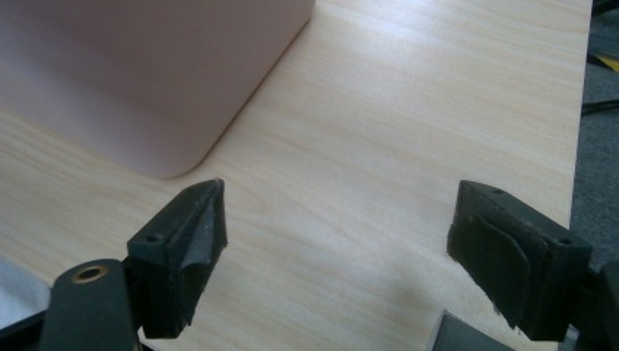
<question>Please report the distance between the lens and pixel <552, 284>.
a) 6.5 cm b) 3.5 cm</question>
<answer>a</answer>
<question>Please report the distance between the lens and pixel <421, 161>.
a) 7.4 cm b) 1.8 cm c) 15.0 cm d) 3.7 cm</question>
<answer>c</answer>
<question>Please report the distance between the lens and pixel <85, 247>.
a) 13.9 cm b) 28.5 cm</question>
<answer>a</answer>
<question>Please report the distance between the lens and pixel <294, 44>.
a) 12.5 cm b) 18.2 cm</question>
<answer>b</answer>
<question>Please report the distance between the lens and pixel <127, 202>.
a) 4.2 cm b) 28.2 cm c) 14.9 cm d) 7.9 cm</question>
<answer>c</answer>
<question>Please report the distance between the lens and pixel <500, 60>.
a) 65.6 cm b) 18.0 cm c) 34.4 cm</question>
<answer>b</answer>
